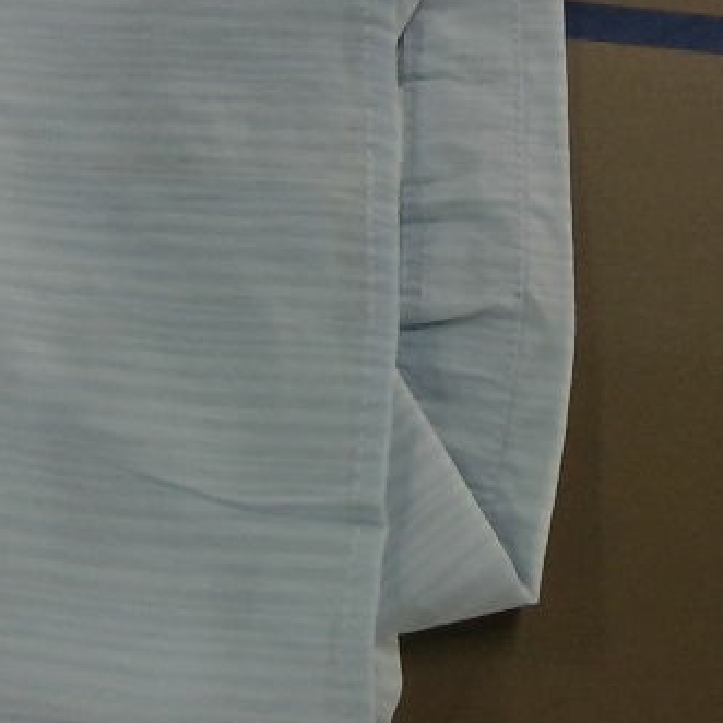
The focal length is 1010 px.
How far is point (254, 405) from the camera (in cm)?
24.1
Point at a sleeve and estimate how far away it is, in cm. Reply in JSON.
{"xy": [483, 197], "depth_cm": 24.5}
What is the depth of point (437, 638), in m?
0.232
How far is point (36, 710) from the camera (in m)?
0.233
